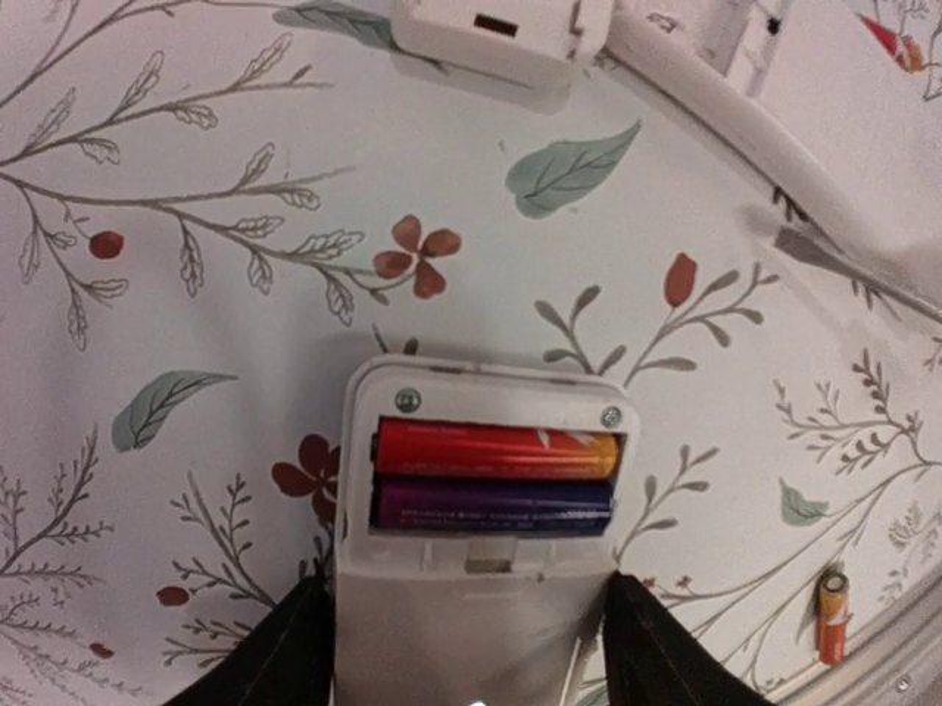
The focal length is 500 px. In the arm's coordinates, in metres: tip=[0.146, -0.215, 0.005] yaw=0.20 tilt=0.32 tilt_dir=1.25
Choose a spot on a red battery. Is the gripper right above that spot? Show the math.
Red battery: at (427, 449)
Going straight down, the gripper lands at: (469, 600)
Offset right in the picture ≈ -0.008 m
Offset up in the picture ≈ 0.037 m
Picture right, in the arm's axes = (cos(yaw), sin(yaw)) = (cos(0.20), sin(0.20)) = (0.980, 0.199)
Picture up, in the arm's axes = (-sin(yaw), cos(yaw)) = (-0.199, 0.980)
Move = offset right × picture right + offset up × picture up = -0.008 × (0.980, 0.199) + 0.037 × (-0.199, 0.980) = (-0.015, 0.035) m
Target = tip + move = (0.146, -0.215) + (-0.015, 0.035) = (0.131, -0.180) m
Length of the move = √((-0.015)² + 0.035²) = 0.038 m
Lined up (within 0.02 m)? 0.038 ≥ 0.02, so no
